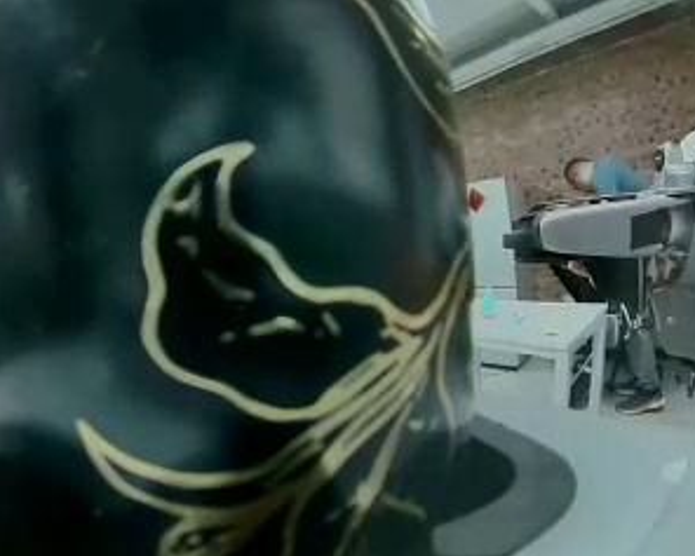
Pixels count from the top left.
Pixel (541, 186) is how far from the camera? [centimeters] 304.9 centimeters
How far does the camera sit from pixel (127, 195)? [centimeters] 7.2 centimeters
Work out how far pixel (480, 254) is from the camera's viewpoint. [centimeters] 295.6 centimeters
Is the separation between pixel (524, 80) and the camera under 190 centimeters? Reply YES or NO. NO
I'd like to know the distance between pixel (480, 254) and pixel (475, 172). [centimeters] 95.1 centimeters
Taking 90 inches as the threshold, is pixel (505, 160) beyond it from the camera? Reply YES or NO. YES
